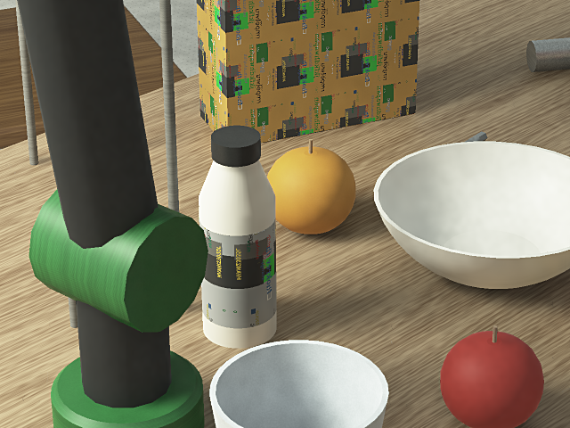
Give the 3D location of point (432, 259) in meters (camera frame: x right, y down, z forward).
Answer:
(0.095, 0.029, 1.077)

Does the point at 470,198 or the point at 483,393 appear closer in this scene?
the point at 483,393

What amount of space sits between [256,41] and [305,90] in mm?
63

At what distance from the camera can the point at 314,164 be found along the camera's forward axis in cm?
114.9

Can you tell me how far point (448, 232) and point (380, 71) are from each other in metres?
0.195

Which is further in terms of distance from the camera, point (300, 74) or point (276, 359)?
point (300, 74)

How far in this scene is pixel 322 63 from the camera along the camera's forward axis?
1291 millimetres

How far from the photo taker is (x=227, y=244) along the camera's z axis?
101.8cm

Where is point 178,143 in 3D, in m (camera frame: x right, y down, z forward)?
(-0.083, -0.055, 1.304)

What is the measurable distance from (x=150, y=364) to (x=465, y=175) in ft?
1.143

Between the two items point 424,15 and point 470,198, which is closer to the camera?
point 470,198

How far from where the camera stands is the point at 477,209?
1186mm

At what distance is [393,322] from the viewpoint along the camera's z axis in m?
1.079

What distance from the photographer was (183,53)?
3.585 metres

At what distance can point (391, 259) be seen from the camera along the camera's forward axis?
1.148 meters

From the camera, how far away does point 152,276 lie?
2.921 ft
